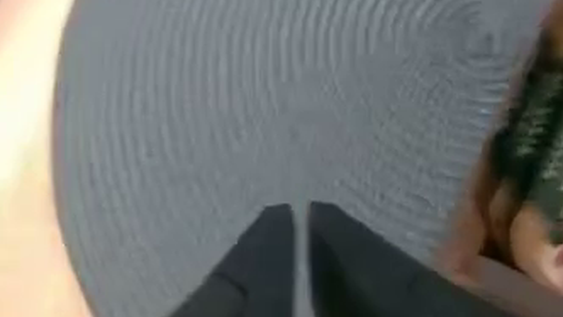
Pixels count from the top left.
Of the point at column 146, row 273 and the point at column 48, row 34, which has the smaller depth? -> The point at column 146, row 273 is nearer the lens.
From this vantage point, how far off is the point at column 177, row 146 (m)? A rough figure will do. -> Approximately 0.22 m.
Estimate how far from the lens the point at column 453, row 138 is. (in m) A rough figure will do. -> Estimated at 0.21 m.
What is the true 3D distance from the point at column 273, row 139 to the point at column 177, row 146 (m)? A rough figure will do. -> About 0.04 m, straight-line.
